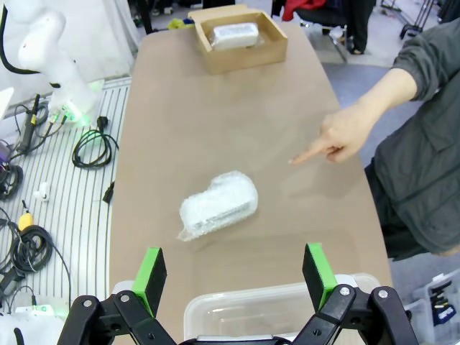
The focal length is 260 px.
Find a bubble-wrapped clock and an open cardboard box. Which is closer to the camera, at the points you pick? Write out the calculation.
Bubble-wrapped clock: pixel (219, 204), depth: about 46.8 cm
Open cardboard box: pixel (266, 52), depth: about 70.3 cm
Comparison: 46.8 < 70.3
Answer: bubble-wrapped clock
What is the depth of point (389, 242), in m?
0.754
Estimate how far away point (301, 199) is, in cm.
55.2
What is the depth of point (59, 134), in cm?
82.9
